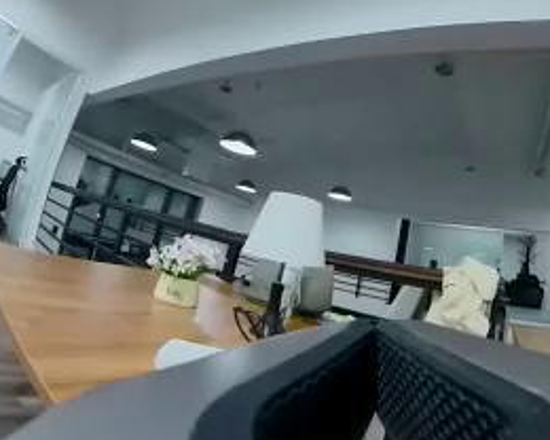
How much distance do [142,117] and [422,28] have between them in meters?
5.780

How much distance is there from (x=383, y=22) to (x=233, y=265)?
1.524 meters

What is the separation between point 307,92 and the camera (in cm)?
407.4

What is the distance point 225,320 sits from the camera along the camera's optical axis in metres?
0.890

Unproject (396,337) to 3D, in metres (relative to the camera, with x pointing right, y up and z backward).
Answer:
(0.036, -0.039, -0.096)

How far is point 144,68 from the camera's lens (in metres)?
3.033

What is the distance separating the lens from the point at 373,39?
4.827 ft

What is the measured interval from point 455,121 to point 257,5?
2.955m

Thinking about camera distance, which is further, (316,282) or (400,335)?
(316,282)

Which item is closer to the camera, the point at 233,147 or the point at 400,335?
the point at 400,335

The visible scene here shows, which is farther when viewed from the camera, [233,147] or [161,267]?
[233,147]

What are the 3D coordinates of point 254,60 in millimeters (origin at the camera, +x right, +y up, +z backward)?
(-185, 1088, -2091)

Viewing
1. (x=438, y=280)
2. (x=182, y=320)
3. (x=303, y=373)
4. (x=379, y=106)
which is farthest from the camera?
(x=379, y=106)

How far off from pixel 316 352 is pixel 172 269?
853 mm

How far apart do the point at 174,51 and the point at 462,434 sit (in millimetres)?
3255

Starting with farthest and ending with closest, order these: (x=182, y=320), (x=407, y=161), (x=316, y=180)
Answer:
(x=316, y=180), (x=407, y=161), (x=182, y=320)

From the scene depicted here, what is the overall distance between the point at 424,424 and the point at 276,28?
2295 mm

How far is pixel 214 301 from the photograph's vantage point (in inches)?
43.23

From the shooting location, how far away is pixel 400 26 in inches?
52.83

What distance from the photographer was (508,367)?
2.38 inches

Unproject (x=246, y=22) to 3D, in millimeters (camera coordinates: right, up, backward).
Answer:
(-292, 1465, -2196)

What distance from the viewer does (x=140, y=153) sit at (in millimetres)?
6290

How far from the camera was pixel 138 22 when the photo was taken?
3645 millimetres
